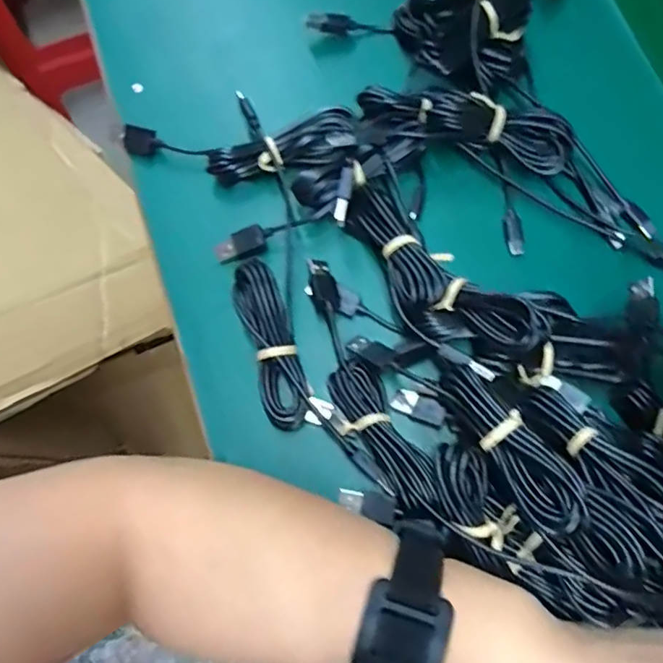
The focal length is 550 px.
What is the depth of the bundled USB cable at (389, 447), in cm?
28.6
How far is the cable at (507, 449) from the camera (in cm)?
26.0
